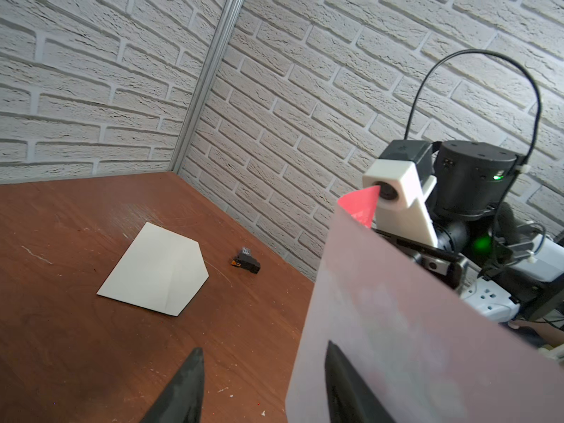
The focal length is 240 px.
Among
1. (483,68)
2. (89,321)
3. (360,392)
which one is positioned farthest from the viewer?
(483,68)

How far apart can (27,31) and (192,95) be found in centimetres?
42.1

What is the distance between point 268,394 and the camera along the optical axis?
0.378 meters

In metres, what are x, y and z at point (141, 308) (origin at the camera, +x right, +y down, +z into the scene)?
(-0.232, 0.150, 0.371)

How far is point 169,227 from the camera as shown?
57.2cm

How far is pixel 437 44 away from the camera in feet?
1.931

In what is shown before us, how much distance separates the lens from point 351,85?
0.657 m

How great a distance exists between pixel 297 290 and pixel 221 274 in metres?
0.227

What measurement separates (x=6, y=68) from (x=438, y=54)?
0.855 m

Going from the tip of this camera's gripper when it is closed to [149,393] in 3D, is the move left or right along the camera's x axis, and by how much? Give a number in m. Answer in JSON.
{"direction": "left", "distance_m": 0.165}

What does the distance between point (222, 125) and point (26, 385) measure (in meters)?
0.719

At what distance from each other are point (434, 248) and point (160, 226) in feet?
1.805

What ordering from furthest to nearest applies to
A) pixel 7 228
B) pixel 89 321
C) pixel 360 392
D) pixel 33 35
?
1. pixel 33 35
2. pixel 7 228
3. pixel 89 321
4. pixel 360 392

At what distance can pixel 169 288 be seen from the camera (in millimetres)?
427

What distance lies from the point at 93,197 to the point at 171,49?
0.410 meters

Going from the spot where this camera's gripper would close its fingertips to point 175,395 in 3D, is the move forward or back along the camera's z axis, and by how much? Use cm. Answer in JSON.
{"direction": "back", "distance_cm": 2.7}

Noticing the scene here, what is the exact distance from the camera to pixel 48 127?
18.33 inches

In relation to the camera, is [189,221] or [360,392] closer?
[360,392]

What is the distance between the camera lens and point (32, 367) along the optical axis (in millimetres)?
245

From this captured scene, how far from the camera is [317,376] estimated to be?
11.0 cm

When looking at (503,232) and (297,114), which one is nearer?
(503,232)

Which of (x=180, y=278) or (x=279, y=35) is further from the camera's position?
(x=279, y=35)

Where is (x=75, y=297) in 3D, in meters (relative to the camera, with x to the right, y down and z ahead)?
(-0.308, 0.119, 0.327)

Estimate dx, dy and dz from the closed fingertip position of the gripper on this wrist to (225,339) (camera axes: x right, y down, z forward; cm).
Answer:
(-9.6, 16.2, 32.3)

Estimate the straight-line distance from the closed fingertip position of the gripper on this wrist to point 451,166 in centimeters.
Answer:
23.8

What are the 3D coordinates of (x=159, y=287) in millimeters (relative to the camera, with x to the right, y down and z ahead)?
(-226, 131, 418)

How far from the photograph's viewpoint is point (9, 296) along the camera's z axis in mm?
284
